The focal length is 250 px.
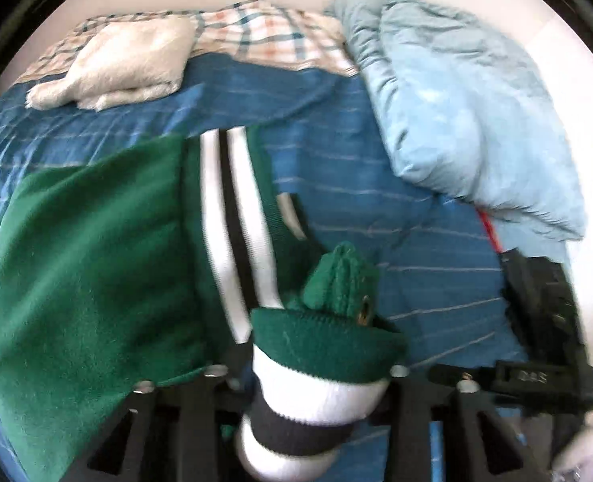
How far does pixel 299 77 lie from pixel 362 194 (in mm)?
281

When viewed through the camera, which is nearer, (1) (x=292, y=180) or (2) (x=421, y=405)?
(2) (x=421, y=405)

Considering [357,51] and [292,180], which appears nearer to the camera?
[292,180]

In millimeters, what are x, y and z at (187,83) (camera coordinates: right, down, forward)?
(-183, -265, 317)

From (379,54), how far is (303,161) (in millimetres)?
445

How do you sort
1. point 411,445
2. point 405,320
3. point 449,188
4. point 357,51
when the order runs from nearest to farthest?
point 411,445, point 405,320, point 449,188, point 357,51

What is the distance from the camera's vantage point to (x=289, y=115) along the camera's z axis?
1.106 ft

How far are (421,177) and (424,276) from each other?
152 mm

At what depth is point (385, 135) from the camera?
1.172ft

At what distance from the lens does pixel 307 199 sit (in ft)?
0.93

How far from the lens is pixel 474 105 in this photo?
31.1 cm

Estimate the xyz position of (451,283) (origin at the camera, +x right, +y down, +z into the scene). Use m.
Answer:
(0.222, 0.058, 0.297)

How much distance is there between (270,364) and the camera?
0.06 m

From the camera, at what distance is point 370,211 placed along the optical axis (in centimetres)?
30.2

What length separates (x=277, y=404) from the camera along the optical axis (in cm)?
5.9

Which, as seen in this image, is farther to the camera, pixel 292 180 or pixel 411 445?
pixel 292 180

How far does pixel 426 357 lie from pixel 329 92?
455 millimetres

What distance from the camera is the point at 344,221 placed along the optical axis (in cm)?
28.6

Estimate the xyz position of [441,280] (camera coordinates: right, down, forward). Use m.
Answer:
(0.201, 0.052, 0.294)

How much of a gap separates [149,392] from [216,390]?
24 mm

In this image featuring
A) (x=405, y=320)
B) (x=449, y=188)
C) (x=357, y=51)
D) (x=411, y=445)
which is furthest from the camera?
(x=357, y=51)

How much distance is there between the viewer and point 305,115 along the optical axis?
34.7cm

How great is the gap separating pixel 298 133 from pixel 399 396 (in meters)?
0.33
